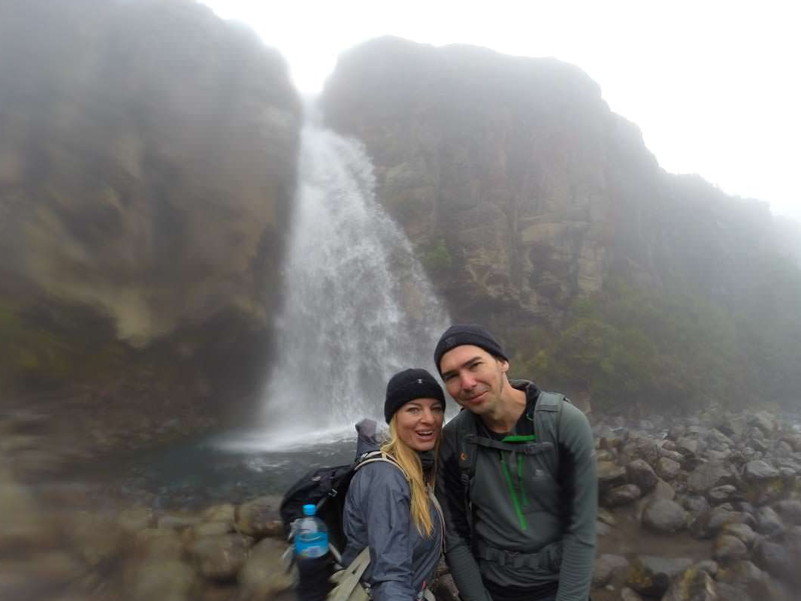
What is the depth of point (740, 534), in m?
4.758
